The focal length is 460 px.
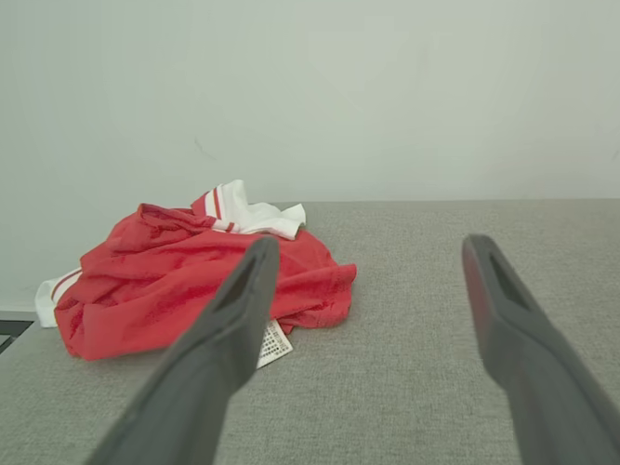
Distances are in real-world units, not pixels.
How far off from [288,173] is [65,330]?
390 millimetres

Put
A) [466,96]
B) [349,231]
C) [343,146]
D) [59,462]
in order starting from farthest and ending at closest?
[343,146] → [466,96] → [349,231] → [59,462]

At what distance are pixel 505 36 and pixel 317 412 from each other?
0.507 m

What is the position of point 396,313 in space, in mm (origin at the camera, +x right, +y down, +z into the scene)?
(59, 55, 297)

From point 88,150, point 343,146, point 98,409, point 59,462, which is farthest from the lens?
point 88,150

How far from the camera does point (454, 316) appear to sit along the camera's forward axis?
0.285m

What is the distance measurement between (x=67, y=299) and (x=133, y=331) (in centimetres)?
9.3

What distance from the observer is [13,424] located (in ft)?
0.918

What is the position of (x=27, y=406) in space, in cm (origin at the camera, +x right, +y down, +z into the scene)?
(-17.3, 10.7, 29.1)

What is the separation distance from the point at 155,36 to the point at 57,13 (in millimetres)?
139

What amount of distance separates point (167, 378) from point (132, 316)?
0.232 meters

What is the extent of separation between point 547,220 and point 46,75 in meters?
0.688

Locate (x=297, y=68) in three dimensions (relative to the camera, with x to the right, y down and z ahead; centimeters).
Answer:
(-1.4, -21.7, 59.8)

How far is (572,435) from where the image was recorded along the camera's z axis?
0.058 meters

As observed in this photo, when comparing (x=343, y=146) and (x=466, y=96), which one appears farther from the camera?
(x=343, y=146)

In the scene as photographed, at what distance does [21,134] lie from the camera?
2.362ft

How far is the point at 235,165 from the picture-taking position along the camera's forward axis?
2.203 feet

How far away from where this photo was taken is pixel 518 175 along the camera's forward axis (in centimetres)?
59.7

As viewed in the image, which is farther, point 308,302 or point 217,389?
point 308,302

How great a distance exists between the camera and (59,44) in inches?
25.61

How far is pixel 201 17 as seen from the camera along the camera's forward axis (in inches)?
23.51

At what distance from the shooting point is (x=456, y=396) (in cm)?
23.3
